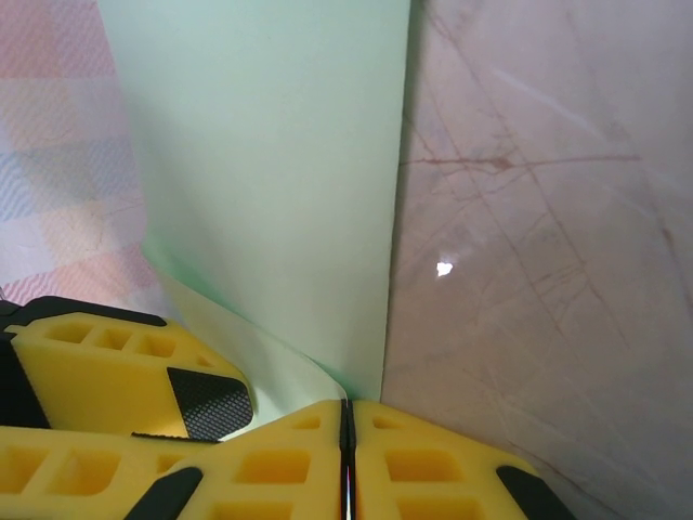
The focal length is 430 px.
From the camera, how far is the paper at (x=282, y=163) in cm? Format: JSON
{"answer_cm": 8.0}
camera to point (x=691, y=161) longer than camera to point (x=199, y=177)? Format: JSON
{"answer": false}
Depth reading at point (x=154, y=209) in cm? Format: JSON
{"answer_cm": 12.9}
